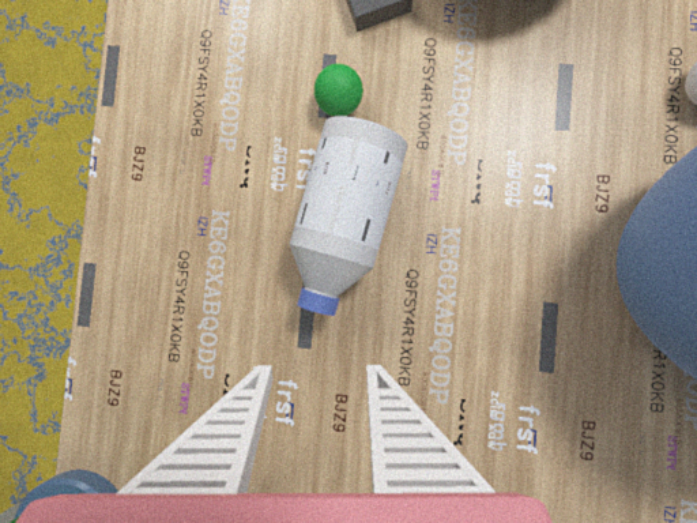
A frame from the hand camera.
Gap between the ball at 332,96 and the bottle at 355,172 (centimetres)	1.4
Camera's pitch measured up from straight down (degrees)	5
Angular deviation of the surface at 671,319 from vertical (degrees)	6
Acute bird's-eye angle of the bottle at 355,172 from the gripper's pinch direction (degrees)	74
